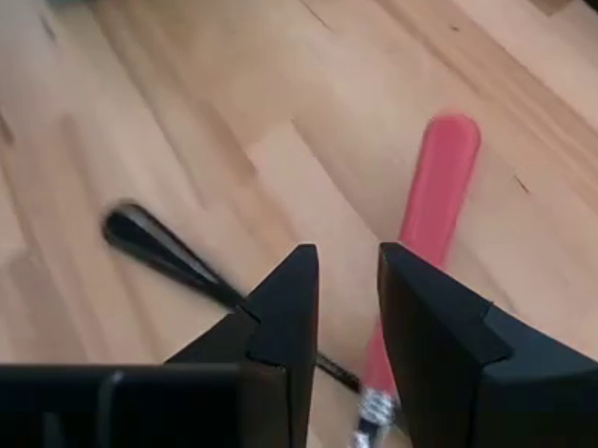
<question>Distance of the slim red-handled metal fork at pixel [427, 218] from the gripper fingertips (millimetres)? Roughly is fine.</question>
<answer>62 mm</answer>
